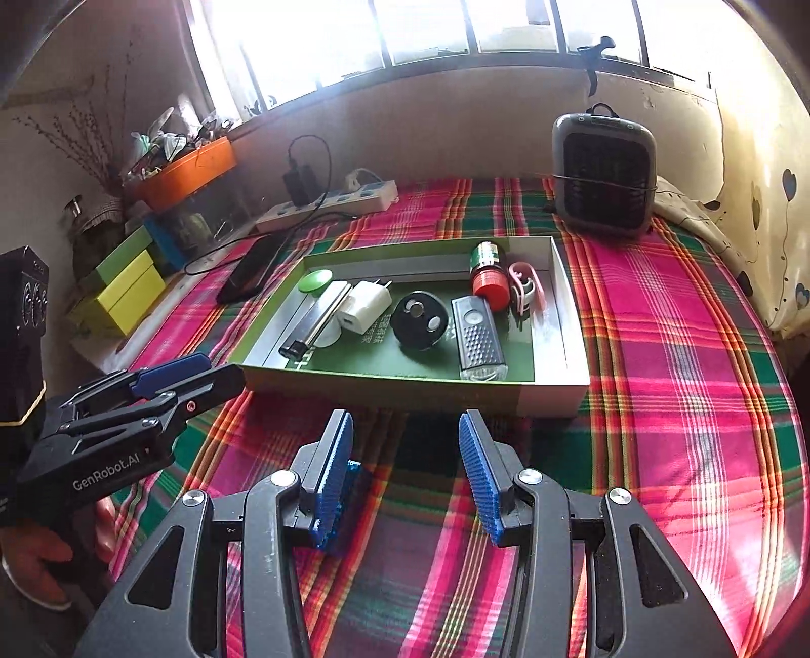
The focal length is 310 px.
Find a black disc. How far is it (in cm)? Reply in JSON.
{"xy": [420, 318], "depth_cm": 21.9}
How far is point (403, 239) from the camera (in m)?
0.356
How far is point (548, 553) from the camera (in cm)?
5.0
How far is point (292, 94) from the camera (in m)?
0.448
